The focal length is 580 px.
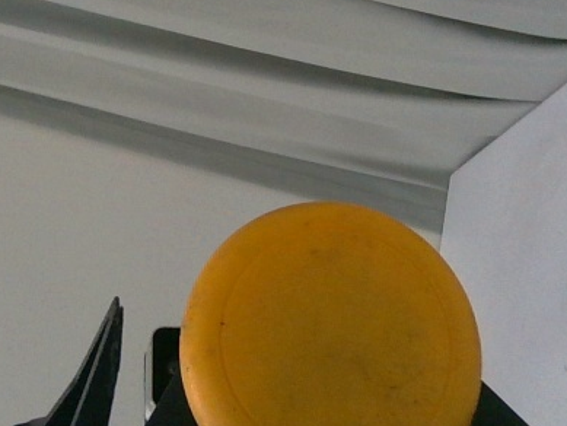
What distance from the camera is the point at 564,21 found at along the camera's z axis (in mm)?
514

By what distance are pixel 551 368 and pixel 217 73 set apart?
1.501 ft

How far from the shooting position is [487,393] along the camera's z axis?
0.078 metres

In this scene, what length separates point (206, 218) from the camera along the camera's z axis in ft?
2.754

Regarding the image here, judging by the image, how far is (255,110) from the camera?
2.480ft

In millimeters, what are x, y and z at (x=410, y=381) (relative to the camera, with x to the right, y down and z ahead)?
(14, 19, 68)

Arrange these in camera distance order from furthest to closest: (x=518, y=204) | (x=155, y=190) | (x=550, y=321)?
(x=155, y=190), (x=518, y=204), (x=550, y=321)

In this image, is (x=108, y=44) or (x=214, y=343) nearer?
(x=214, y=343)

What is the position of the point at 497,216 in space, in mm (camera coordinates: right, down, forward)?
(253, 4, 708)

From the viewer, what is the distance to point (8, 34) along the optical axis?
0.656m

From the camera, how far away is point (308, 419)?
66 millimetres

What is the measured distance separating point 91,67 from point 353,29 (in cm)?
34.9

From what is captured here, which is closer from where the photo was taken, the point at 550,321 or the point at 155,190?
the point at 550,321

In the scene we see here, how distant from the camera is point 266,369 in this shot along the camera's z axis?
0.067 metres

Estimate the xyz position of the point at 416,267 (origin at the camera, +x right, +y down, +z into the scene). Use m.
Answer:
(0.016, 0.007, 0.073)

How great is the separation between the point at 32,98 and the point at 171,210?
10.89 inches

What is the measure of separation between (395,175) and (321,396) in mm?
836

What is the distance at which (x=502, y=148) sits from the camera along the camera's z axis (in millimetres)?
737

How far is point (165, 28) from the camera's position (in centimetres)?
59.3

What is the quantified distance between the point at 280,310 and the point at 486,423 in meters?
0.029

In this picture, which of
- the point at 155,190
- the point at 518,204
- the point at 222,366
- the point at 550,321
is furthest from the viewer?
the point at 155,190

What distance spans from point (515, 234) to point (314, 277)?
2.086ft

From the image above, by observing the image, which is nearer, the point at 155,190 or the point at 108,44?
the point at 108,44
